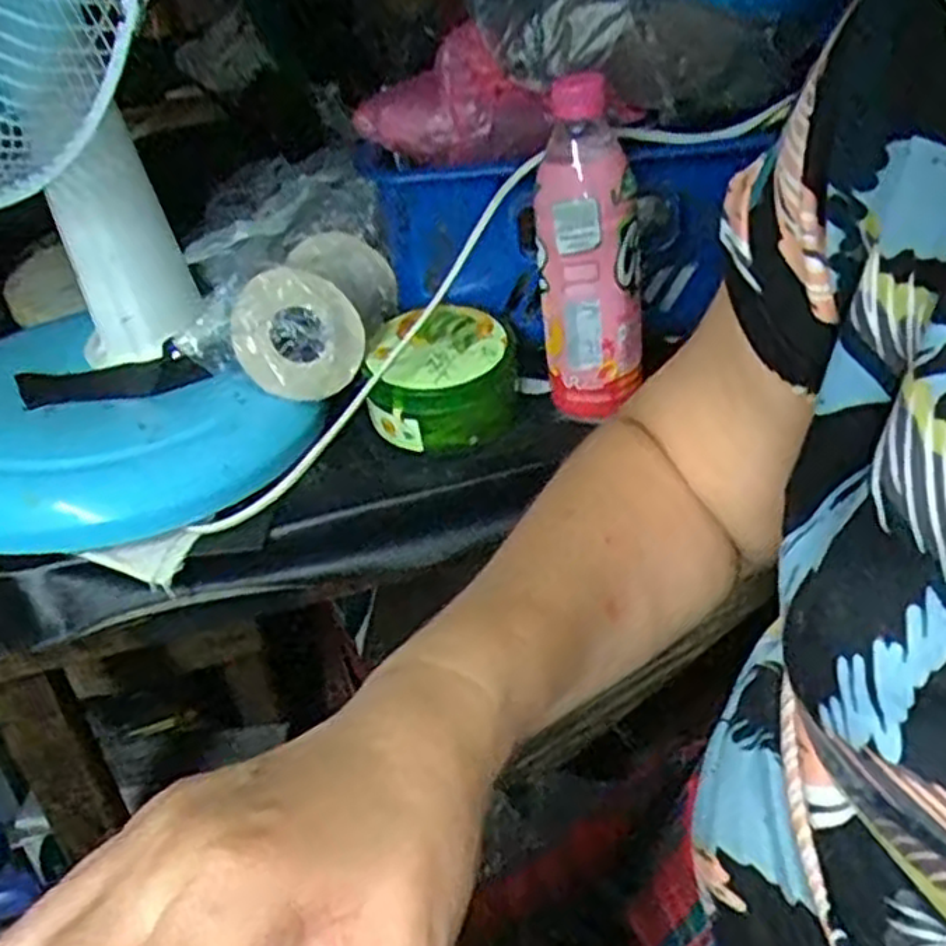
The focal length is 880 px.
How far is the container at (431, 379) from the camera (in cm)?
60.1
